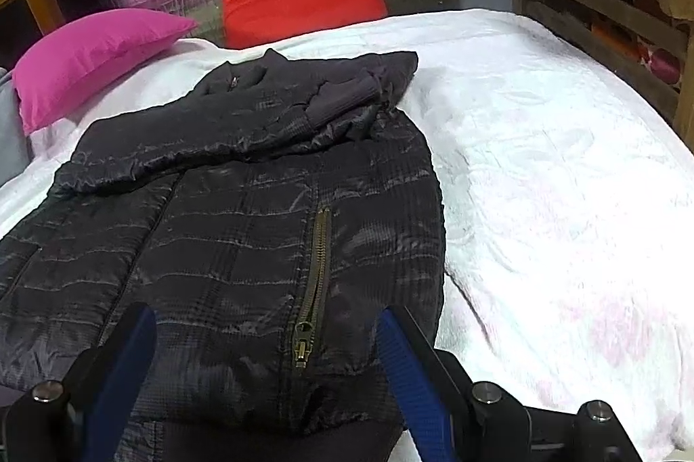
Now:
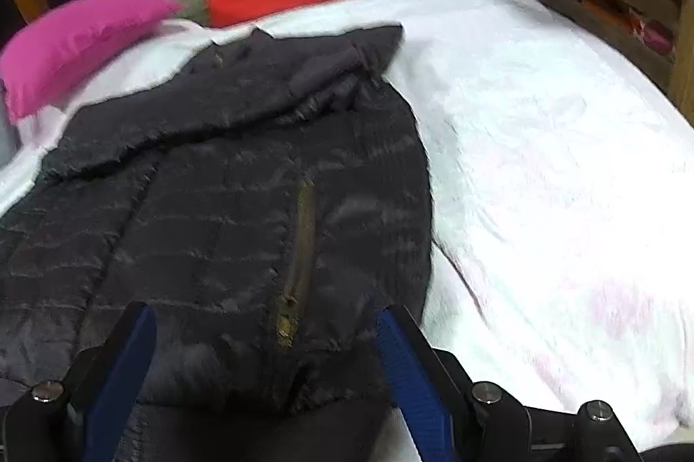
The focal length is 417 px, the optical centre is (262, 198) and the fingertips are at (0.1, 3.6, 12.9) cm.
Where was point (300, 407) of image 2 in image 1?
[315, 427]
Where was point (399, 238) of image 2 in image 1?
[413, 268]
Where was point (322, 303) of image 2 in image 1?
[337, 329]
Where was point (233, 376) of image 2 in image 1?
[250, 397]
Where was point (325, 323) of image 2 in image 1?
[340, 348]
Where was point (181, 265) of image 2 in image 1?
[198, 286]
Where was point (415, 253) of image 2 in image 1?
[428, 283]
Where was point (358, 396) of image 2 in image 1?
[372, 419]
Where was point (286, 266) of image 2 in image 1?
[303, 292]
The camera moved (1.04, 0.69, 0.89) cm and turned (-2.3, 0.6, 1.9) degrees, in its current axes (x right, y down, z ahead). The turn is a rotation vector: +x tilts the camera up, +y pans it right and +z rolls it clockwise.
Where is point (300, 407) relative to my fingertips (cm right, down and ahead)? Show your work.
In image 1: (315, 427)
Lens distortion: too large to triangulate
Estimated depth ≈ 20.3 cm
Right of the camera ≈ 2.0 cm
Down from the camera ≈ 11.2 cm
Offset = (right, down, depth) - fingertips = (2.0, 11.2, 20.3) - (0.1, 3.6, 12.9) = (1.9, 7.6, 7.4) cm
Between the fingers? no
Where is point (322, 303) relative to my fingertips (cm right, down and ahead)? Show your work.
In image 1: (337, 329)
Lens distortion: too large to triangulate
Estimated depth ≈ 24.0 cm
Right of the camera ≈ 3.5 cm
Down from the camera ≈ 6.2 cm
Offset = (right, down, depth) - fingertips = (3.5, 6.2, 24.0) - (0.1, 3.6, 12.9) = (3.4, 2.6, 11.1) cm
Between the fingers? no
